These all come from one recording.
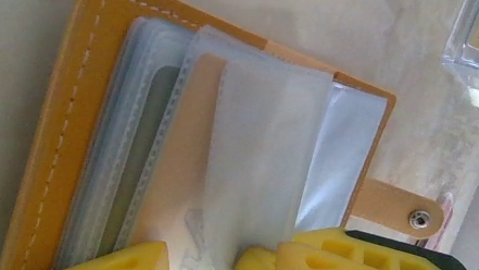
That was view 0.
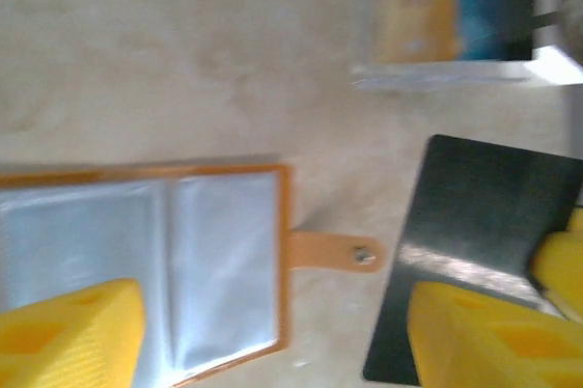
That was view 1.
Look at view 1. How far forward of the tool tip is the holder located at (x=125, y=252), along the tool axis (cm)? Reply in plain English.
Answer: 6.3 centimetres.
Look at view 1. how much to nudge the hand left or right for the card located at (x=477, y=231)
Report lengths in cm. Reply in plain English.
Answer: Around 6.3 centimetres right.
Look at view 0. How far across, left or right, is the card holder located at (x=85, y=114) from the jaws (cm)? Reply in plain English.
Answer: Just about 2.4 centimetres left.
